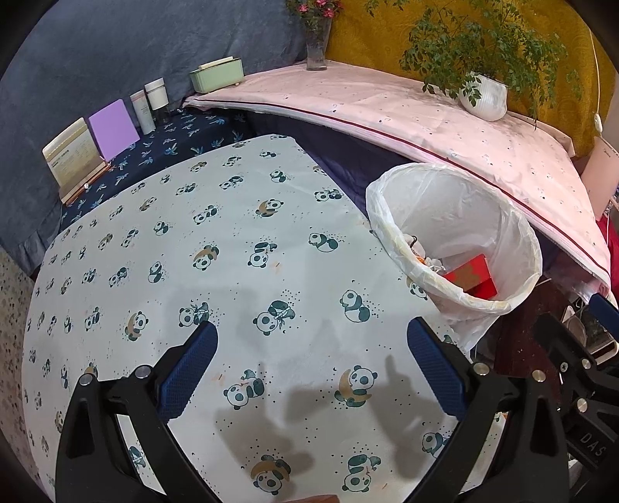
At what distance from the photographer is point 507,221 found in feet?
0.90

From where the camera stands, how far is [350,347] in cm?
18.4

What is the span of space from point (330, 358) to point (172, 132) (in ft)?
2.74

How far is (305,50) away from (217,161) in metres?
1.05

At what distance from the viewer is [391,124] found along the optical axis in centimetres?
36.7

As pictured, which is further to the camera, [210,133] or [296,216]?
[210,133]

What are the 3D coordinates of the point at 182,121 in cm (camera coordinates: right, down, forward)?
(-48.8, -49.5, 71.3)

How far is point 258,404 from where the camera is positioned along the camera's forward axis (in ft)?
0.52

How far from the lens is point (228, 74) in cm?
67.7

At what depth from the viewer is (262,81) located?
73.3 centimetres

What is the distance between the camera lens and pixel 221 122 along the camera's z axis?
65.0 cm

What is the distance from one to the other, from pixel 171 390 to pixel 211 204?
0.952 feet

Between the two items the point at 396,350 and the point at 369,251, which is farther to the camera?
the point at 369,251

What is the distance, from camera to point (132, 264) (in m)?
0.25

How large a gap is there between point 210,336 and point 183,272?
0.563 ft

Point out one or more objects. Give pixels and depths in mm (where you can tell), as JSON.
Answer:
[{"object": "green box", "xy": [217, 76], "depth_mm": 655}, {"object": "bench", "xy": [217, 248], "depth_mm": 261}, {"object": "purple card", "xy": [113, 130]}, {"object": "red box", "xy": [470, 277], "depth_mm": 312}, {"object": "bin", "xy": [457, 240], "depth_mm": 386}, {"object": "cream book", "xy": [72, 155]}]

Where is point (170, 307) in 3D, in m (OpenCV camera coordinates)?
(-0.147, 0.059, 0.214)

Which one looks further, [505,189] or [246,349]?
[505,189]
